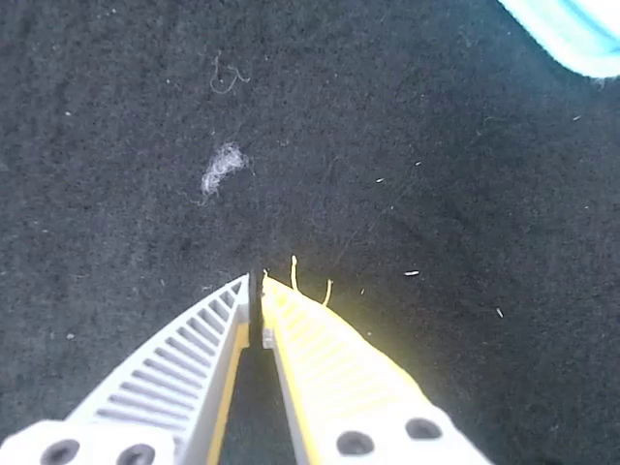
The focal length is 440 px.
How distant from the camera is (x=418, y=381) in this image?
5.38 inches

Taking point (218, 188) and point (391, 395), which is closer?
point (391, 395)

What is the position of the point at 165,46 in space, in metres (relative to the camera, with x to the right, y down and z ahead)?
(-0.042, -0.056, 0.139)

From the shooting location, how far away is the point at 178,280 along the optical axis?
0.13 meters

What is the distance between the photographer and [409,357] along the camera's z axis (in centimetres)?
13.7

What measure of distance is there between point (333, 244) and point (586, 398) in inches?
3.73

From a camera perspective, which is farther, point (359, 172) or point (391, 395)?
point (359, 172)

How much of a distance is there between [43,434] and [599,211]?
164 mm

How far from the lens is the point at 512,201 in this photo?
0.473ft

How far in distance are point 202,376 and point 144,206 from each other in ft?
0.21

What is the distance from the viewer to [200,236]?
0.14 meters

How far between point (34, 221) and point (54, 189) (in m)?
0.01

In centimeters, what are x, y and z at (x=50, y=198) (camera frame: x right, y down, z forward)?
(-7.4, -0.9, 13.2)

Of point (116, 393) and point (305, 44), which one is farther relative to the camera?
point (305, 44)

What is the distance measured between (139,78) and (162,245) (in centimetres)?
5.2

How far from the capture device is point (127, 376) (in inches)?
3.50

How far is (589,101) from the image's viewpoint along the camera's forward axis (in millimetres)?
149

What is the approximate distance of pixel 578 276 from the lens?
14.4 cm

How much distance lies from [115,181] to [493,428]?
13.9 cm

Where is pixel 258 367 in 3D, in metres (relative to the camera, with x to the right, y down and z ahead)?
(-0.012, 0.042, 0.132)

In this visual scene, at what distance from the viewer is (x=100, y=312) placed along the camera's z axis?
0.13m
